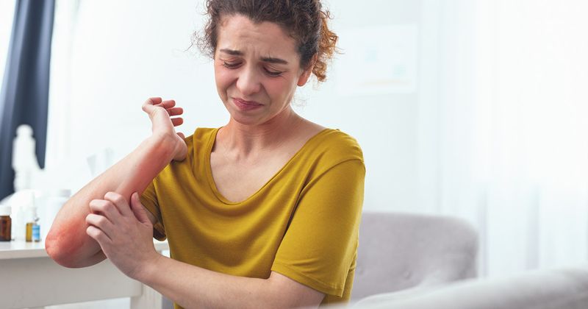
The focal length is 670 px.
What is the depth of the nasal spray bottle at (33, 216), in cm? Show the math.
Endpoints: (33, 191), (32, 241)
Real span ~ 13.9 cm
Apparent span = sqrt((33 - 32)**2 + (241 - 191)**2) = 50 px
Depth = focal length * real span / apparent span = 670 * 13.9 / 50 = 186.3 cm
